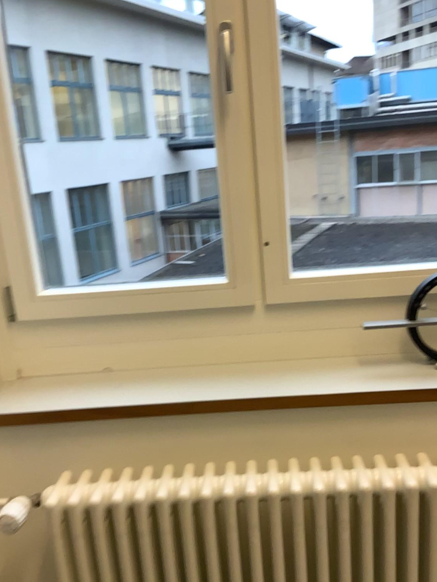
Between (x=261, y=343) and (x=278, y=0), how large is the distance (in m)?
0.79

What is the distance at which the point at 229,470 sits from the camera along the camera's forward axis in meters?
1.34

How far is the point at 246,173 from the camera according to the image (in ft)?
4.69

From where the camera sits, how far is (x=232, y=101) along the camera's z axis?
1.39 meters

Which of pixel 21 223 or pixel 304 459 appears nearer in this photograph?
pixel 304 459

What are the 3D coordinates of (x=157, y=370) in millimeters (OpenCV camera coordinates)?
(-154, 198, 1548)

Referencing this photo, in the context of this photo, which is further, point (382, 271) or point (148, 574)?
point (382, 271)

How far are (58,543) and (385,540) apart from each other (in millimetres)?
693

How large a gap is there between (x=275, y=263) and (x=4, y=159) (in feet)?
2.23

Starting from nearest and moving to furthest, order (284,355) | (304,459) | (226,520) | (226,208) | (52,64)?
(226,520)
(304,459)
(226,208)
(284,355)
(52,64)

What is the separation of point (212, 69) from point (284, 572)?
1.17 meters

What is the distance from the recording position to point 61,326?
1.57m

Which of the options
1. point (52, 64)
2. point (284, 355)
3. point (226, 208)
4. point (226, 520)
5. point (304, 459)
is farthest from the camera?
point (52, 64)

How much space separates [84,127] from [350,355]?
9.79ft

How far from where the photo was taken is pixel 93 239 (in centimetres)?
417

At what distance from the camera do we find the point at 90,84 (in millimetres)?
3923

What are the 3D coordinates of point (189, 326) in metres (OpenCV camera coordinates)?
(-0.07, 0.09, 1.55)

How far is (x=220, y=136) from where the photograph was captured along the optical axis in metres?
1.41

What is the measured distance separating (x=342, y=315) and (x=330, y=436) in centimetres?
31

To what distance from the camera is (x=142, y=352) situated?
156 cm

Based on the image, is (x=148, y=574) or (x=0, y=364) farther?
(x=0, y=364)

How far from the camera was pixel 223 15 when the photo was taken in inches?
53.7

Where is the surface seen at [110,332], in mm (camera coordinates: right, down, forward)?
(-271, 105, 1560)
